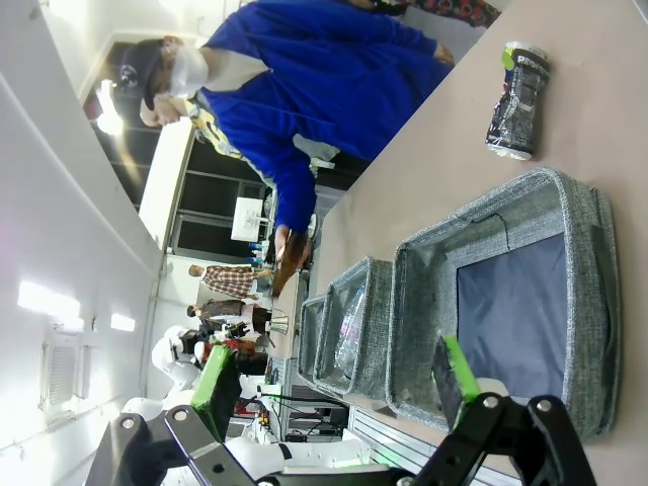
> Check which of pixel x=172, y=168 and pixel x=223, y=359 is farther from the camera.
Pixel x=172, y=168
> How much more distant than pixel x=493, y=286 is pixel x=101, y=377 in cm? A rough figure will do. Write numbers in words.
Two hundred eighty-four centimetres
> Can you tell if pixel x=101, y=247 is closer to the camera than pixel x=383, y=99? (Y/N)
N
